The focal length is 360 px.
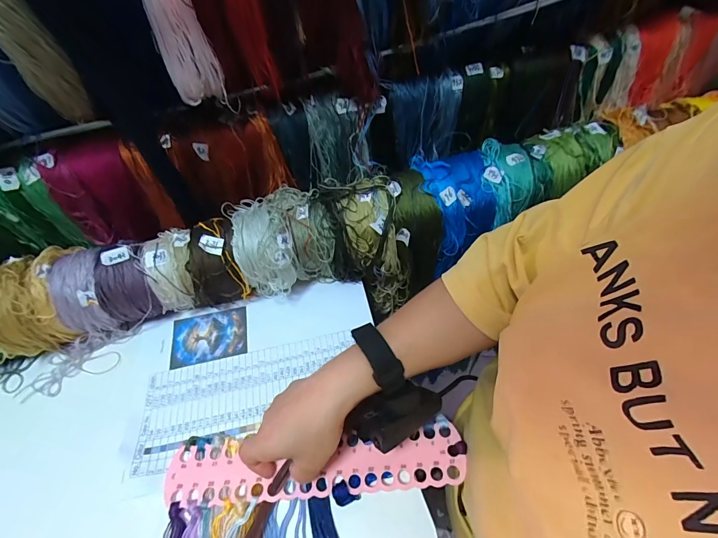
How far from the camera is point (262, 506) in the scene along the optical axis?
33.8 cm

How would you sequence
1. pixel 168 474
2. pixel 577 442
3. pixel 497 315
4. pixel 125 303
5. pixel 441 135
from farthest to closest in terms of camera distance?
pixel 441 135
pixel 125 303
pixel 168 474
pixel 497 315
pixel 577 442

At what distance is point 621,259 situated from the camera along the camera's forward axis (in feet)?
0.676

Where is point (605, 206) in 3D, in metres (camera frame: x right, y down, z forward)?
(0.160, -0.041, 0.232)

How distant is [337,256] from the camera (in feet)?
1.495

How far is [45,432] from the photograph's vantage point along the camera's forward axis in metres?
0.405

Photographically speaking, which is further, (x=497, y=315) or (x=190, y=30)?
(x=190, y=30)

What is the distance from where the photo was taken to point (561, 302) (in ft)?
0.787

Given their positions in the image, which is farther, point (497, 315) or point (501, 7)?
point (501, 7)

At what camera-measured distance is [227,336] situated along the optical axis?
1.511ft

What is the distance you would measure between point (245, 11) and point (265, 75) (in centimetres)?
6.7

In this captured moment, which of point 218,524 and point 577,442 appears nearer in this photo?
point 577,442

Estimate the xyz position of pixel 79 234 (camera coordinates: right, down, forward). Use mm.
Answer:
(-433, -54, 555)

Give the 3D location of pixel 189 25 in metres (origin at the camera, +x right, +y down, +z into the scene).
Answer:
(-0.183, -0.264, 0.387)

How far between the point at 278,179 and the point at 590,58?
1.702 ft

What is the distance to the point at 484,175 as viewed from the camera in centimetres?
45.6

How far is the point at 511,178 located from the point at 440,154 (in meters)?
0.198

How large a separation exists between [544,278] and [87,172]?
0.574m

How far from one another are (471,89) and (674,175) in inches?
16.43

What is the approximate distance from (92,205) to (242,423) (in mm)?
394

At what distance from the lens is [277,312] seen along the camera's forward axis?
476mm

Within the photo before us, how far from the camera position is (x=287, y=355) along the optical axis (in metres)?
0.439

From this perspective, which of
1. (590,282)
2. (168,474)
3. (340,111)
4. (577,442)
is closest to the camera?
(577,442)
